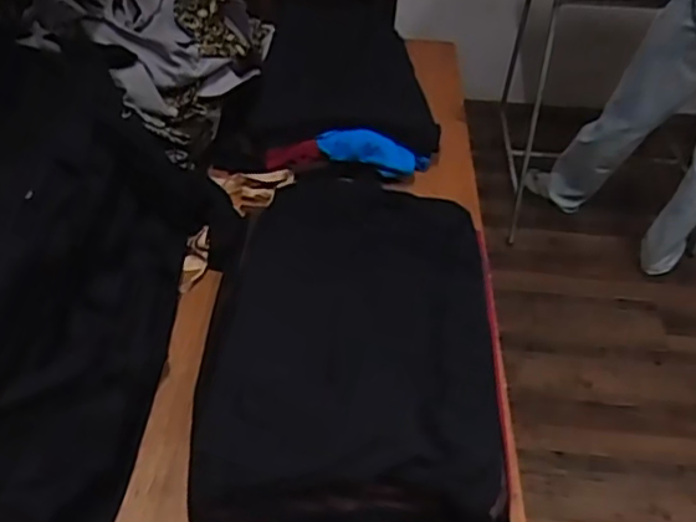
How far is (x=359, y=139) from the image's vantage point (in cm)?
120.7

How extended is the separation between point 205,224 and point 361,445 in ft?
1.587

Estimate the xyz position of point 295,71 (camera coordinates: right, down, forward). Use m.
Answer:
(-0.089, -0.316, 1.170)

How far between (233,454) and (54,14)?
826 mm

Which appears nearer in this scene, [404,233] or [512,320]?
[404,233]

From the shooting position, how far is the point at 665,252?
2.285m

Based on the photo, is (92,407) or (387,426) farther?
(387,426)

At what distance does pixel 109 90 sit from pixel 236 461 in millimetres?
568

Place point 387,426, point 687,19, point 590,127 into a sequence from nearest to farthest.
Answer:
1. point 387,426
2. point 687,19
3. point 590,127

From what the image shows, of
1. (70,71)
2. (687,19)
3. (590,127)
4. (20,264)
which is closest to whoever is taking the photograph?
(20,264)

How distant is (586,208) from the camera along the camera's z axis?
8.077 feet

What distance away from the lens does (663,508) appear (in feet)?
5.536

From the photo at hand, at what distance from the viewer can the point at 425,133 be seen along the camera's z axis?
1.258 m

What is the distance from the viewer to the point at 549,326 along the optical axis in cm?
206.8

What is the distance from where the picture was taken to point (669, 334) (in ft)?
7.032

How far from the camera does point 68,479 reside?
68.7 centimetres

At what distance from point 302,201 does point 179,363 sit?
1.024 feet

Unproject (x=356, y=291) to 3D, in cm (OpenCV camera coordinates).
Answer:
(1.1, 4.2, 96.0)

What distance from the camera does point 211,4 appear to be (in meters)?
1.210

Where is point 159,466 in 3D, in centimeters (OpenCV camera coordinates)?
(-22.1, 24.1, 80.5)

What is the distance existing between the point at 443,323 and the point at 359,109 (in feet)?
1.476

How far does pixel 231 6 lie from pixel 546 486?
130.2 cm

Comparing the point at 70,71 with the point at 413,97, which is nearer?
the point at 70,71
